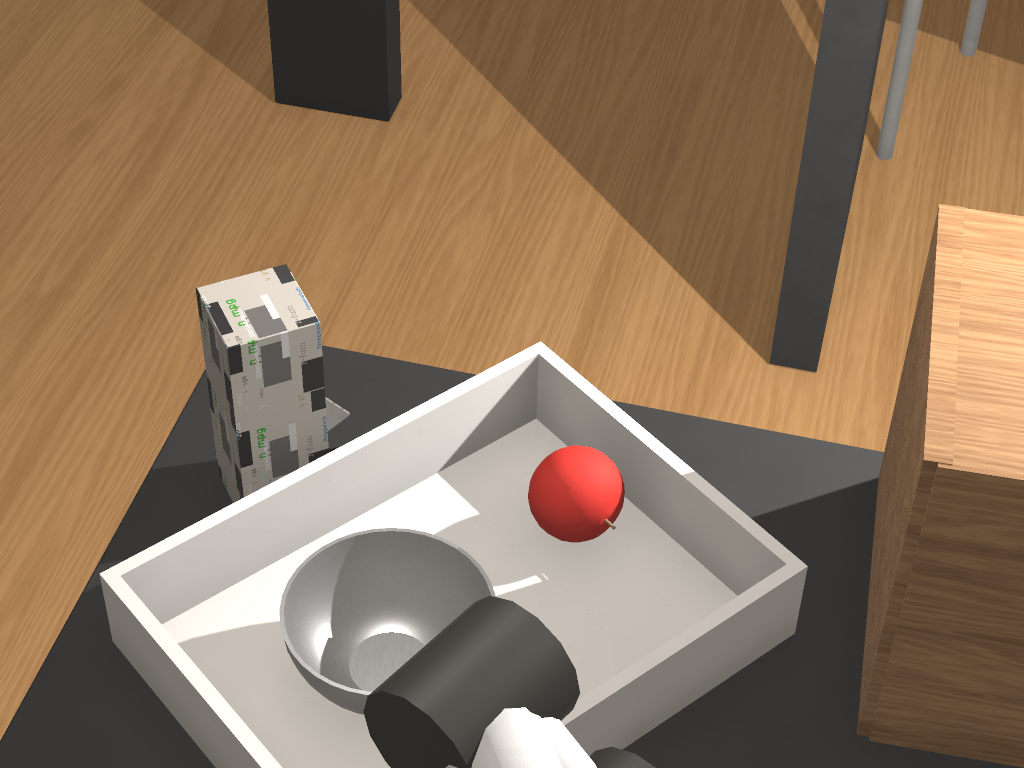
Looking at this photo, would you say the spot at 794,73 is nearer to the camera than the bowl @ 373,607? Reply YES or NO.
=> NO
Guess how far the box @ 262,378 is from the lens. In feet, please.
=> 4.4
What's the depth to the spot at 598,490 in feet?
=> 4.6
nearer the camera? the spot at 617,715 or the spot at 142,429
=> spot at 617,715
From the camera's point of view, how much farther is the spot at 155,285 than the spot at 839,647 in feet?
=> 5.2
distance from camera to the spot at 878,142 in feet?
=> 10.6
Give an estimate of the distance between the box @ 262,378 and the bowl @ 373,607. In feet, please.
=> 0.6
